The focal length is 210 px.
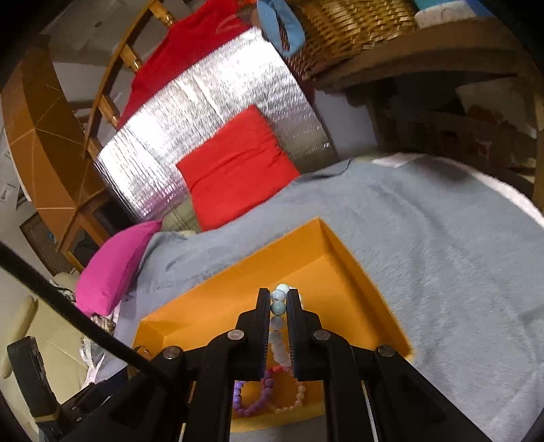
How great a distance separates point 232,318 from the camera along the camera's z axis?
0.292 metres

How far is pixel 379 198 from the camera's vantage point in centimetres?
30.7

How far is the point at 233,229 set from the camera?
55.0 cm

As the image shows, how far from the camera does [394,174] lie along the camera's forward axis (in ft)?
1.088

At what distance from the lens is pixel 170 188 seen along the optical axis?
86.4 cm

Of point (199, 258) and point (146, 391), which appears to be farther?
point (199, 258)

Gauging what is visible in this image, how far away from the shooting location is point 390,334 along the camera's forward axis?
14.2cm

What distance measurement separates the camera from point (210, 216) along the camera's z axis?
27.69 inches

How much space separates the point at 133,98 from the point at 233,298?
38.32 inches

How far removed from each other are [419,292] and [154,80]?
105.8 cm

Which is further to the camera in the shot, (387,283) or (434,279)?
(387,283)

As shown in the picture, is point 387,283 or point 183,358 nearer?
point 183,358

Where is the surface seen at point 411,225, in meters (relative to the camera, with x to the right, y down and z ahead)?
(0.178, -0.018, 0.233)

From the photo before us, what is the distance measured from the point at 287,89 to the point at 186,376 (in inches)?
34.22

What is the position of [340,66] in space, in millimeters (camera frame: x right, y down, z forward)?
(166, -444, 380)

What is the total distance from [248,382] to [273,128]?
83.2 centimetres

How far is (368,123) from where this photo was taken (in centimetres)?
76.8

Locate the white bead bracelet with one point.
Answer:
(279, 306)
